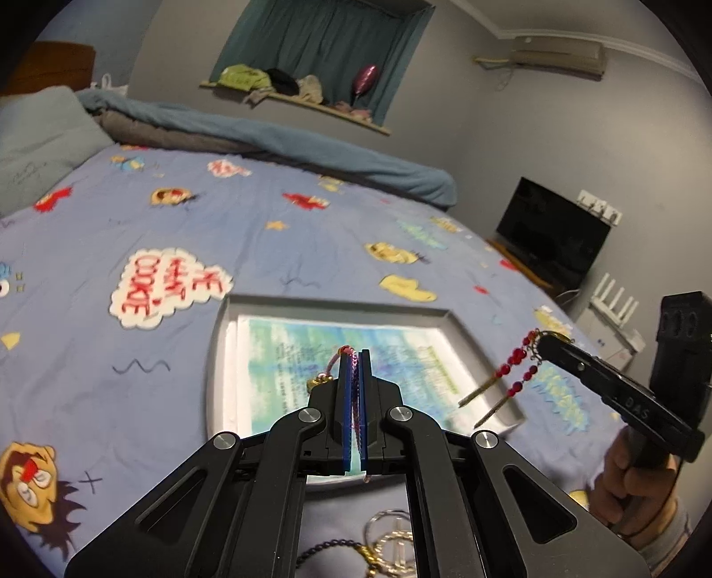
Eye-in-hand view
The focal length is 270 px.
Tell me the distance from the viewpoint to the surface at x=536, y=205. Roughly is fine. 136 centimeters or so.
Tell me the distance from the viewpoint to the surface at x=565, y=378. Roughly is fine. 39 centimeters or so.
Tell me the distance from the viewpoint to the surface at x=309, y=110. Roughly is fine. 178 centimeters or so.
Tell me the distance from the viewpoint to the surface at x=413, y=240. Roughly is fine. 70 centimeters or so.
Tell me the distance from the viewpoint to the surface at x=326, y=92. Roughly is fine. 215 centimeters or so.
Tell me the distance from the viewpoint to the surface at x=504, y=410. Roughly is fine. 26 centimeters or so.
